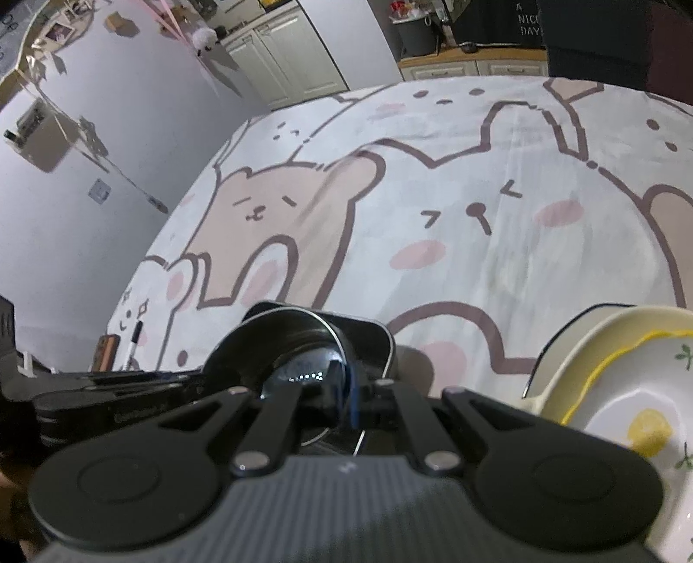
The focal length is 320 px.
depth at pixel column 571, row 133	10.5 inches.
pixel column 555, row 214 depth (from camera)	9.3 inches.
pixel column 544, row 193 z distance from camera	9.9 inches.
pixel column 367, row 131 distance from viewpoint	16.5 inches.
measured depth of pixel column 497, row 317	8.7 inches.
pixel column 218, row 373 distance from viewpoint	7.6 inches.
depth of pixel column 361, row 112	17.9 inches.
